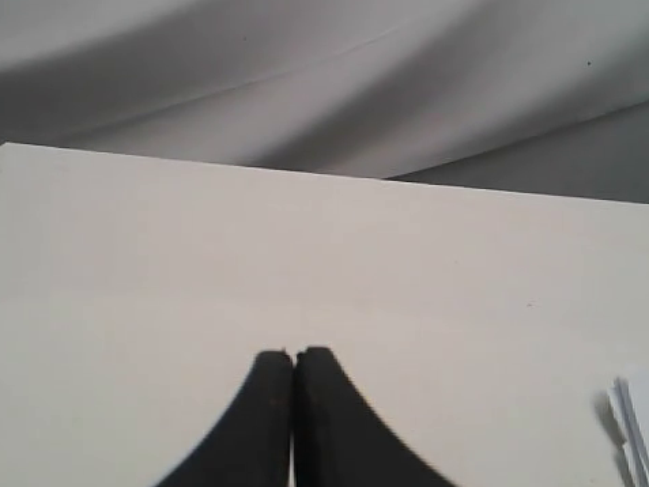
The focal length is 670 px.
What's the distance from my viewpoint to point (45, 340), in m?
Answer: 0.432 metres
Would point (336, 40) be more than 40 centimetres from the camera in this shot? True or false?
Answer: true
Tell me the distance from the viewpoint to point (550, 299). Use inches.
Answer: 20.8 inches
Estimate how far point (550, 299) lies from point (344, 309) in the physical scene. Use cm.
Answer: 16.1 centimetres
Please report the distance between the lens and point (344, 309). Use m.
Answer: 0.497 metres
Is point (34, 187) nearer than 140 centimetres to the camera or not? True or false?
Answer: true
